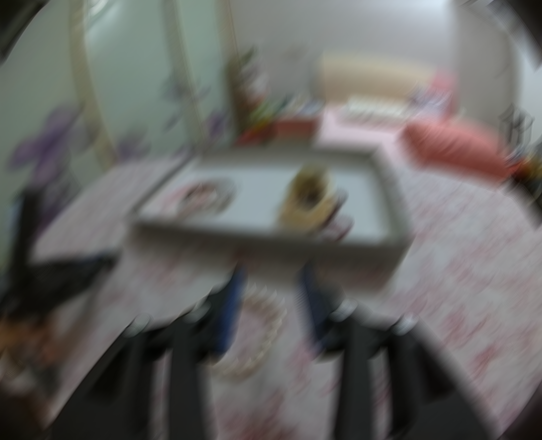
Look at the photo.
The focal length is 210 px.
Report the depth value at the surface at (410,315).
13cm
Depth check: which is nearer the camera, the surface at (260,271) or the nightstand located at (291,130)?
the surface at (260,271)
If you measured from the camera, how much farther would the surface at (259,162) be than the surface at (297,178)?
10cm
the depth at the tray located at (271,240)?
18cm
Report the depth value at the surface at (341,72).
151cm
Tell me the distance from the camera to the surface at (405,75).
130cm
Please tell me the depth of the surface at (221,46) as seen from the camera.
148cm
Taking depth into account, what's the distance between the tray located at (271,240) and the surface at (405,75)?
219cm
